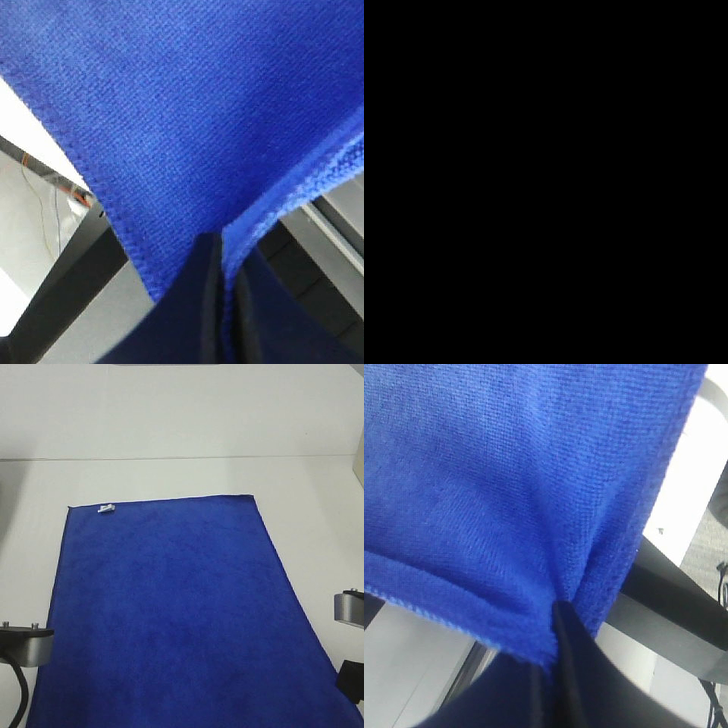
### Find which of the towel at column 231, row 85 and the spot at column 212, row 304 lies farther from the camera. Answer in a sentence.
Between the towel at column 231, row 85 and the spot at column 212, row 304, the object deeper in the scene is the towel at column 231, row 85.

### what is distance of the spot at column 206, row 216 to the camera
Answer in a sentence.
The depth of the spot at column 206, row 216 is 13.1 cm.

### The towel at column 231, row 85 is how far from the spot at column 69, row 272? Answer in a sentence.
The distance separating the spot at column 69, row 272 and the towel at column 231, row 85 is roughly 17.3 cm.

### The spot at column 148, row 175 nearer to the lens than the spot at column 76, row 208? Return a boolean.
True

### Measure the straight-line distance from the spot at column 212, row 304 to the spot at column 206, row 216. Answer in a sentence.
The real-world distance between the spot at column 212, row 304 and the spot at column 206, row 216 is approximately 4.8 cm.

